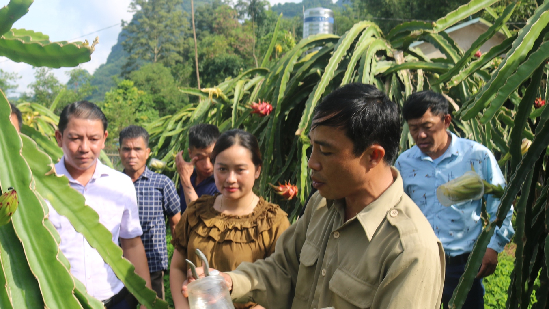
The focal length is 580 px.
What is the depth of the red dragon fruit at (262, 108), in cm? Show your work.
Edge pixels: (250, 107), (273, 107)
Real size ≈ 18.9 cm
Size in pixels = 273 - 250 = 23 px
Depth = focal length × real size / size in pixels = 580 × 18.9 / 23 = 476.6 cm
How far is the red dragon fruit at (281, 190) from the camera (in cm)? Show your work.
Edge pixels: (268, 183), (291, 199)
Real size ≈ 19.2 cm
Size in pixels = √((291 - 268)² + (199 - 183)²) = 28 px
Depth = focal length × real size / size in pixels = 580 × 19.2 / 28 = 397.7 cm
